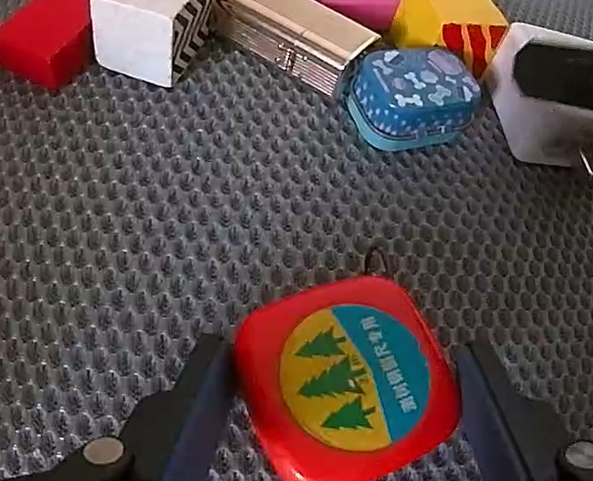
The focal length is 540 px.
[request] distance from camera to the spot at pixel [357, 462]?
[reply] ~10.3 cm
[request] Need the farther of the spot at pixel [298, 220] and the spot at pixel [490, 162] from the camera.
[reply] the spot at pixel [490, 162]
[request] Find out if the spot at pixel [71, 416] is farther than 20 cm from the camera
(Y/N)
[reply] N
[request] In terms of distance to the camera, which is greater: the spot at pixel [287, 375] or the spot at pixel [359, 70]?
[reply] the spot at pixel [359, 70]
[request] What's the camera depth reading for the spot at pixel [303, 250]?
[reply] ~15.3 cm
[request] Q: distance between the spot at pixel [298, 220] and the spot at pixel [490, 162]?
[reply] ~7.6 cm
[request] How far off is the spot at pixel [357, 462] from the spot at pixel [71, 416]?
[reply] ~7.0 cm
